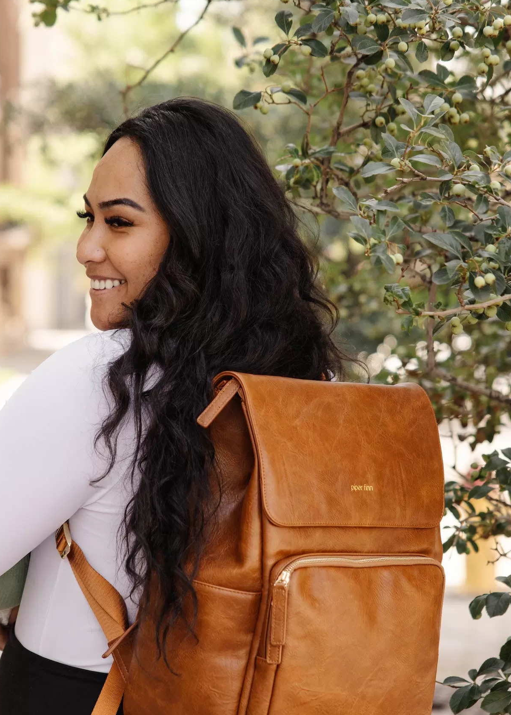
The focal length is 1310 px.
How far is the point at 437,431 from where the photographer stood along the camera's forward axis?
6.36 ft

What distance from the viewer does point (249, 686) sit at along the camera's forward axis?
1609 mm

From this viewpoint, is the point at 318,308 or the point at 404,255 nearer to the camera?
the point at 318,308

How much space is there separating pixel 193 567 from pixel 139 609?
0.34 ft

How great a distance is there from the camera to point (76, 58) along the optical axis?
3007 centimetres

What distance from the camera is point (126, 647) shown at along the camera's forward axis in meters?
1.70

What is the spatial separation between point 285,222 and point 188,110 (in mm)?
209

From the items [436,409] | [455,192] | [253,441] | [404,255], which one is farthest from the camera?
[436,409]

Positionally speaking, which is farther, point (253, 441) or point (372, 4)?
point (372, 4)

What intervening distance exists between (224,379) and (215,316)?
0.11 m

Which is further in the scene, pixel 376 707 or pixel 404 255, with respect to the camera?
pixel 404 255

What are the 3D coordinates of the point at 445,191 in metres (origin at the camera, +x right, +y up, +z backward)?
(0.29, 0.25, -2.02)

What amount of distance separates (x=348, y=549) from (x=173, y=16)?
21.9 meters

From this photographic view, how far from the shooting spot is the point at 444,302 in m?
2.56

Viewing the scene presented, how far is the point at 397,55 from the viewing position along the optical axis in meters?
2.20

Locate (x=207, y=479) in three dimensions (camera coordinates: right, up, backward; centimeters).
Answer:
(-6, -15, -163)

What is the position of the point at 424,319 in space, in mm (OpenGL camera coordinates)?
(262, 59, -2048)

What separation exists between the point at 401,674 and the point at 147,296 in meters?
0.61

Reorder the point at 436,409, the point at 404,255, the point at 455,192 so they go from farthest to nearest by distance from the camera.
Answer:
the point at 436,409
the point at 404,255
the point at 455,192

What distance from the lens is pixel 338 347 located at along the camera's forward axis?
204 cm

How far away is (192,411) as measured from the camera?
1661 mm

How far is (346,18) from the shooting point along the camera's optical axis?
208 centimetres

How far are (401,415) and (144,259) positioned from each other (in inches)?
16.3
